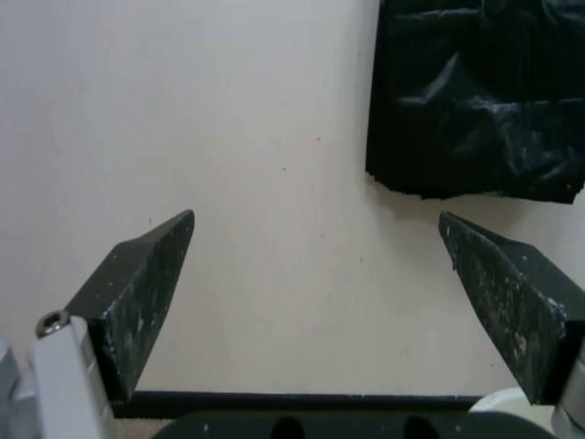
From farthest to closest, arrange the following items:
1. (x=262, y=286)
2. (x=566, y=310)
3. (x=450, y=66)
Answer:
1. (x=262, y=286)
2. (x=450, y=66)
3. (x=566, y=310)

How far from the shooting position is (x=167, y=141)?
1.660 feet

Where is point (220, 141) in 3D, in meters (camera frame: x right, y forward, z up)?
(-0.120, 0.504, 0.101)

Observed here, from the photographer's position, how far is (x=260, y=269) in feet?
1.822

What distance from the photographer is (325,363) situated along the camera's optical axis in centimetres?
59.7

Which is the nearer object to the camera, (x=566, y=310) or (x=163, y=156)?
(x=566, y=310)

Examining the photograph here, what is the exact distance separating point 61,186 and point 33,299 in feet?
0.626

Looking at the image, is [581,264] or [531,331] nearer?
[531,331]

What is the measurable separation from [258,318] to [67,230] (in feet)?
1.222

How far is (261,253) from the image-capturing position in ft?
1.798

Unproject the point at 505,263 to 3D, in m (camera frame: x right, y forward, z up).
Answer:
(0.064, 0.088, -0.009)

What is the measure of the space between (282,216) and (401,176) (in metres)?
0.206

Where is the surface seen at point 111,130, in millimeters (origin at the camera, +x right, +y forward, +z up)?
(-307, 503, 115)

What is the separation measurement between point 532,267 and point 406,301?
51.5 cm

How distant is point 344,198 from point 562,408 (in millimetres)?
455

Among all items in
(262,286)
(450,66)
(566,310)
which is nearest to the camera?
(566,310)

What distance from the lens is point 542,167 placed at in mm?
424

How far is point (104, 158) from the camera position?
20.22 inches

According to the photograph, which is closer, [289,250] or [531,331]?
[531,331]

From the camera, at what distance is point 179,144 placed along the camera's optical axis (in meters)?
0.507

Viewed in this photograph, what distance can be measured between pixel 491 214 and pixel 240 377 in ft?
1.739

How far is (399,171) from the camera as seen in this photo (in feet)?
1.535

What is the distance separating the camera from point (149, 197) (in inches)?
20.79
